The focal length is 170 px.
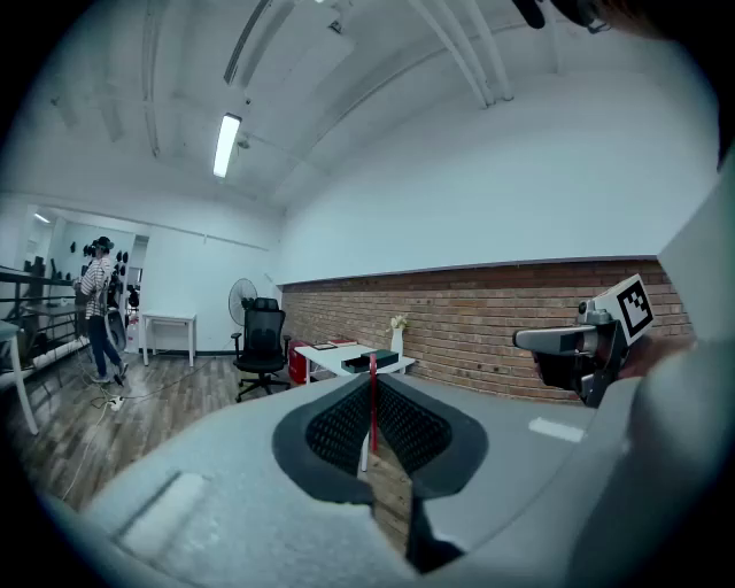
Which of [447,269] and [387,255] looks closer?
[447,269]

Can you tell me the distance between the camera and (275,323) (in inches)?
82.86

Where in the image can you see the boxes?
[374, 362]

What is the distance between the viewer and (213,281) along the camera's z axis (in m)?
2.479

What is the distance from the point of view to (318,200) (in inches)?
95.14

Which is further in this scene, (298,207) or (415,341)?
(298,207)

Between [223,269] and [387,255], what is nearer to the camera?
[387,255]

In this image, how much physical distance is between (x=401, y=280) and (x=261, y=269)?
2973 mm

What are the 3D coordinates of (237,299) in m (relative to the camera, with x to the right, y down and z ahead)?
(-2.232, 0.134, 2.519)

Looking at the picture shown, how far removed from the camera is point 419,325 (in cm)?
129.8

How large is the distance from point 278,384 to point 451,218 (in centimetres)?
252.2

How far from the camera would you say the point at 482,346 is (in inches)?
38.36

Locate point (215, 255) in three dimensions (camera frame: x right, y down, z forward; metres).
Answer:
(-2.780, -0.646, 2.498)

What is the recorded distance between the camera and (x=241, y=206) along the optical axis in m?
2.770

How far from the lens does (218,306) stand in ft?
8.350

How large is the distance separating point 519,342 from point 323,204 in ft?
8.592

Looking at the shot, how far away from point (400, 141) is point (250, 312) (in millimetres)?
2629

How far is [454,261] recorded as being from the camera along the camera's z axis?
1.035 meters
